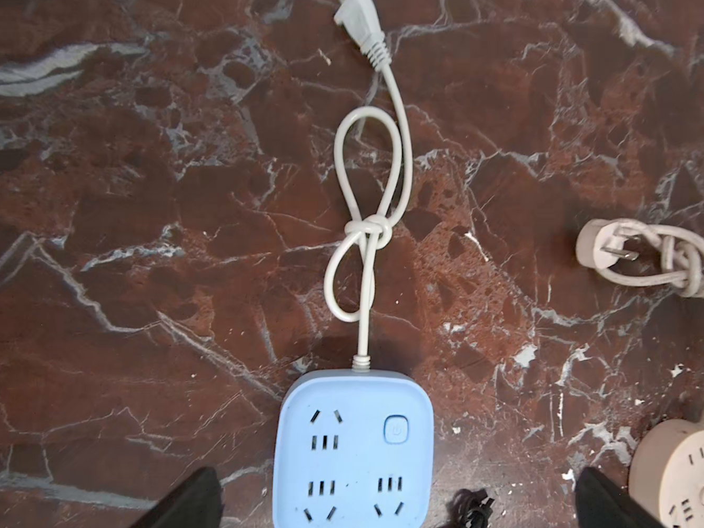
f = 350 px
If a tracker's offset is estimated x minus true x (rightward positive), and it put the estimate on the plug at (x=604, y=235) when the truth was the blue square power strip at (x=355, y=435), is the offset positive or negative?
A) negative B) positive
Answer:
B
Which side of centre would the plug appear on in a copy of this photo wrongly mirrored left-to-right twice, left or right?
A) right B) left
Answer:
A
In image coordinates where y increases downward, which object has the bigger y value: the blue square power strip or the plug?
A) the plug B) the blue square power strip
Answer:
B
